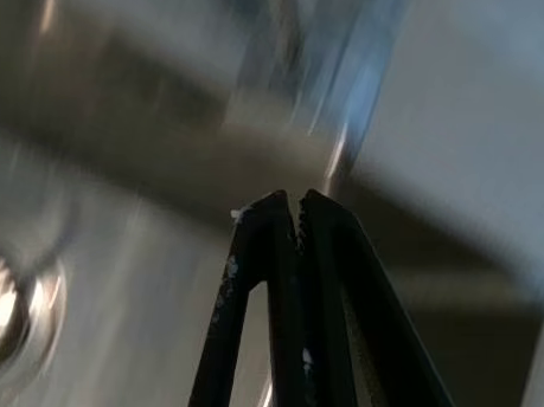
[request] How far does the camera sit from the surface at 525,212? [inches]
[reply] approx. 16.2 in
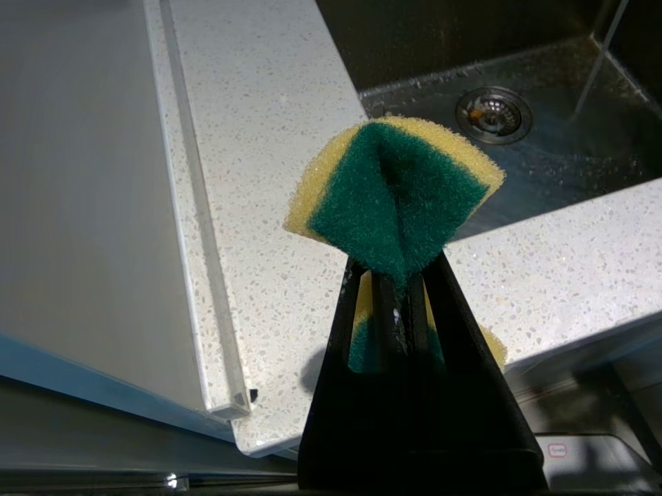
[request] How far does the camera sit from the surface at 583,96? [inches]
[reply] approx. 27.2 in
